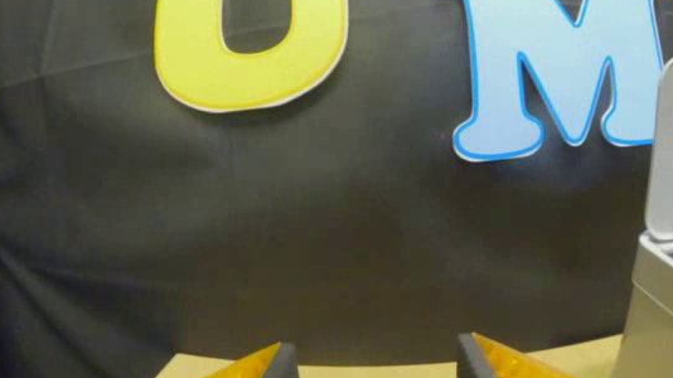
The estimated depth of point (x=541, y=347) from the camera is 22.6 inches.
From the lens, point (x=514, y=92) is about 19.1 inches away.
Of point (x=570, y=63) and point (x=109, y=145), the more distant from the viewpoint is point (x=109, y=145).
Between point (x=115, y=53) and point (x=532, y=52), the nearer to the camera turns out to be point (x=532, y=52).
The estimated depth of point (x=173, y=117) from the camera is 21.5 inches.
